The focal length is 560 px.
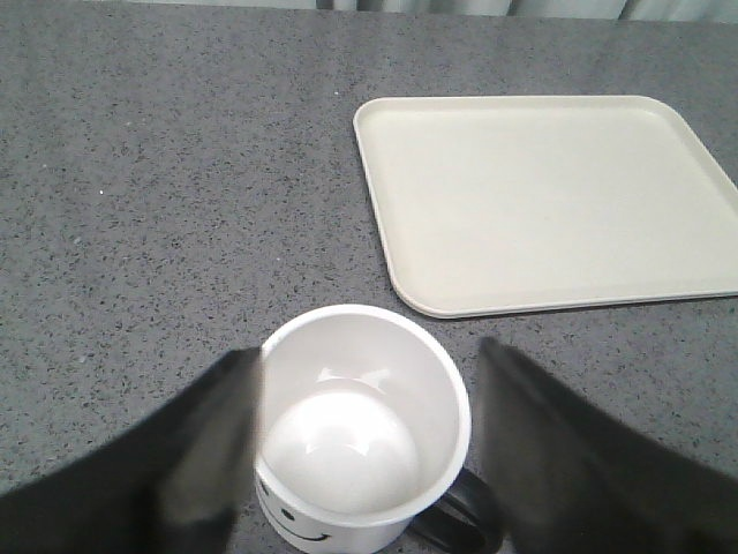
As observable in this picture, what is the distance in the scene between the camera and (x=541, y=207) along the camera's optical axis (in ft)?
1.434

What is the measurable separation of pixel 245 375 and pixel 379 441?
0.744ft

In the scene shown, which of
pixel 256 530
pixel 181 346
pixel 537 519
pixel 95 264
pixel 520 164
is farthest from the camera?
pixel 520 164

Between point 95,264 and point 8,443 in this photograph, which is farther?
point 95,264

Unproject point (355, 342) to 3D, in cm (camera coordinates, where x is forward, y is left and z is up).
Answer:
(27.8, 0.7, -4.5)

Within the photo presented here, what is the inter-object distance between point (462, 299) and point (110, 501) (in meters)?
0.322

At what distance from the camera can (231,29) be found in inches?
21.20

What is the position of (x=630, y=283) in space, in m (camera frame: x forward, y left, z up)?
(0.400, -0.183, -0.022)

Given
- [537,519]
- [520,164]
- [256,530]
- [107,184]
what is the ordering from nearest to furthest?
[537,519] < [256,530] < [107,184] < [520,164]

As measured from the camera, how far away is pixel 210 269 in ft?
1.201

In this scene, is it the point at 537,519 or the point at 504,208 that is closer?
the point at 537,519

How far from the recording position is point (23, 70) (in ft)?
1.519

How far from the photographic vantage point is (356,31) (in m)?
0.564

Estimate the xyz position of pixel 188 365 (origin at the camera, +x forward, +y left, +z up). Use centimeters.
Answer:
(32.4, 10.3, -6.5)

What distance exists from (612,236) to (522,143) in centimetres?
11.1

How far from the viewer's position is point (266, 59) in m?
0.516

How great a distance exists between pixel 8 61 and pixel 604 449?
54.2 cm

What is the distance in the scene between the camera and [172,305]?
1.136ft

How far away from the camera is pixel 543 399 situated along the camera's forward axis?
9.0cm

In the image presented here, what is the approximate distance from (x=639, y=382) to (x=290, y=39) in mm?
417

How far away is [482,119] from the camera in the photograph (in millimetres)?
497

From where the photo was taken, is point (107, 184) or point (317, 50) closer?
point (107, 184)

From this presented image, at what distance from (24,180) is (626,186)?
0.452m
